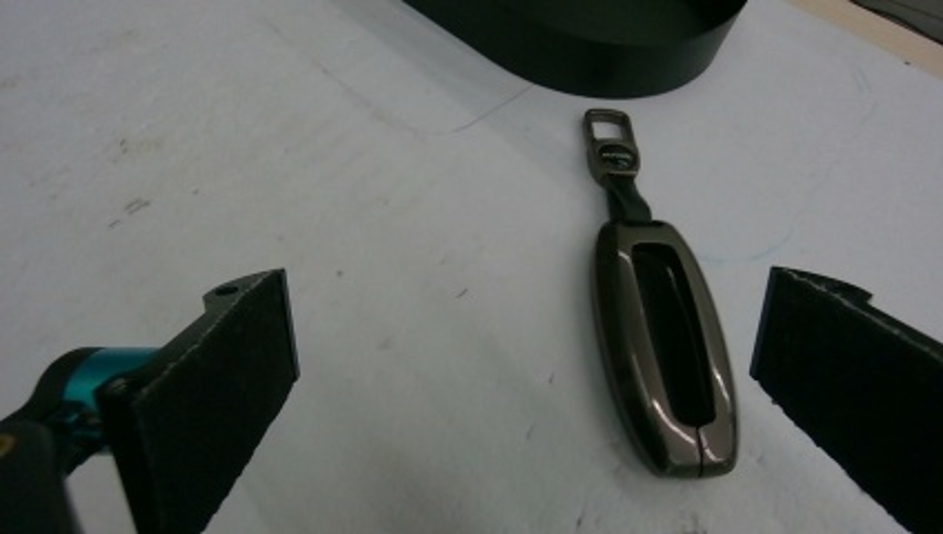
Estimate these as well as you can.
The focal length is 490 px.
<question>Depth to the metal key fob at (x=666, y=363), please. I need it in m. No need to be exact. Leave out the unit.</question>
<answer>0.15</answer>
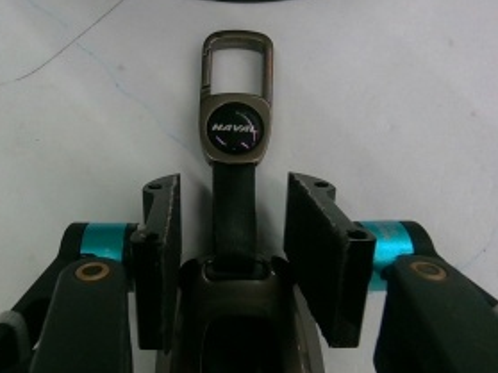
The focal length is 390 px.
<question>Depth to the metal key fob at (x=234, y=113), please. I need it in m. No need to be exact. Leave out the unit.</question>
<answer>0.10</answer>
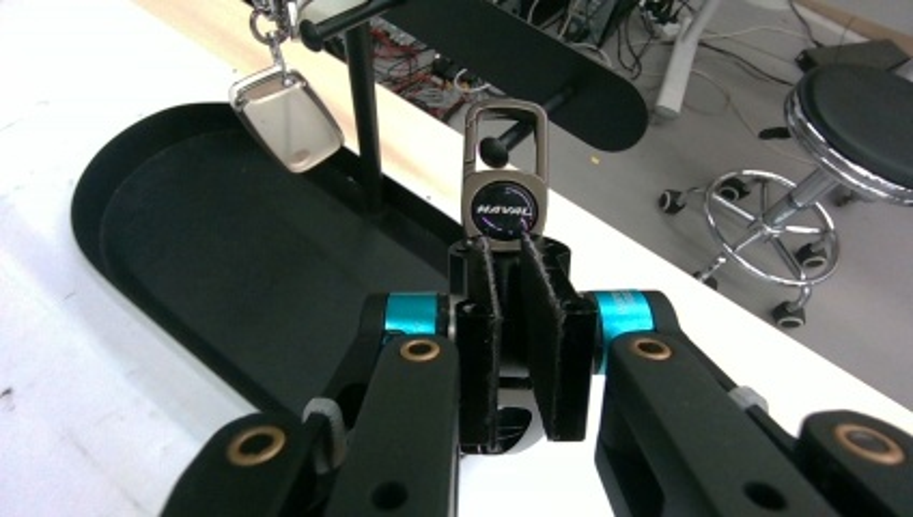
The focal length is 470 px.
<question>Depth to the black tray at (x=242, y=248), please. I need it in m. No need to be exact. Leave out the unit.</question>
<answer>0.30</answer>
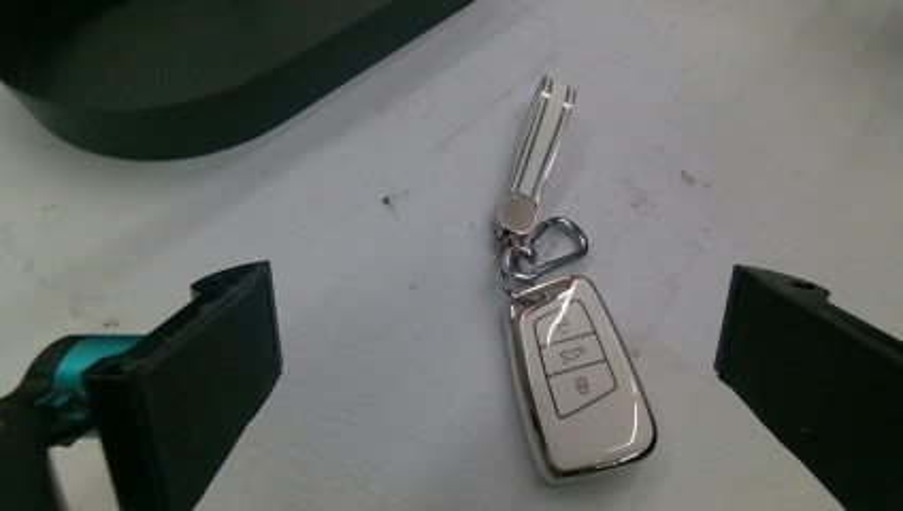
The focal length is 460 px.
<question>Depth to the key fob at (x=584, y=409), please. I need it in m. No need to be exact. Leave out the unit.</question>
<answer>0.15</answer>
